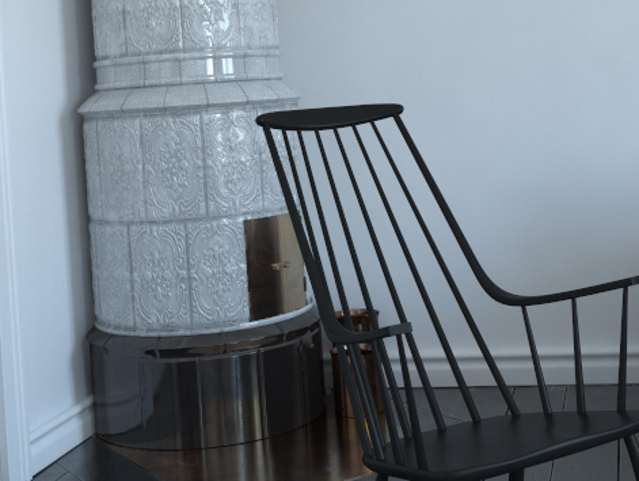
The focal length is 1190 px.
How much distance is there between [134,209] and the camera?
3.68m

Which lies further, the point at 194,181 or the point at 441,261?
the point at 194,181

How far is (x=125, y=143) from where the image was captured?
3.67m

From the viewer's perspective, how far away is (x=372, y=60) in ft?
13.5

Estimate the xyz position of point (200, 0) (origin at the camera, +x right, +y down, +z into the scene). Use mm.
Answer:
(-368, -732, 3624)

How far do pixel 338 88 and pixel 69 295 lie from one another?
1137 mm

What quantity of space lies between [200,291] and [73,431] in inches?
23.6

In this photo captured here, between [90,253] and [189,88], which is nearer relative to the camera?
[189,88]

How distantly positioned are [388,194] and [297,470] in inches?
44.2

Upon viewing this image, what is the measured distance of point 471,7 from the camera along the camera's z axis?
4007 mm

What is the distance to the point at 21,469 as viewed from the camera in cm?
351

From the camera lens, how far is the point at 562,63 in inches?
156

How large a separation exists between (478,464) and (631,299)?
2.08 m

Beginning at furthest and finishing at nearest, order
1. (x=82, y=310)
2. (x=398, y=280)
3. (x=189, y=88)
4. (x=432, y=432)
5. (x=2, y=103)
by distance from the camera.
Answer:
(x=398, y=280), (x=82, y=310), (x=189, y=88), (x=2, y=103), (x=432, y=432)

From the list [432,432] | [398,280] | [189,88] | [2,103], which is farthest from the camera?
[398,280]

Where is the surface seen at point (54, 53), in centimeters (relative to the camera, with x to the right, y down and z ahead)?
(-83, -59, 377)

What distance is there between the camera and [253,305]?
3732 mm

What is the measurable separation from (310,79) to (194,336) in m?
1.04

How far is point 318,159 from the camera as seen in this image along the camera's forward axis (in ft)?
13.8

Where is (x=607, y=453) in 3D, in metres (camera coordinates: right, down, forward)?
(0.79, 0.58, 3.36)

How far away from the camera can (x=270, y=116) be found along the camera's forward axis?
8.65 ft

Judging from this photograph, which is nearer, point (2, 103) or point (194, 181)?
point (2, 103)

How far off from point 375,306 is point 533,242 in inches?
23.6
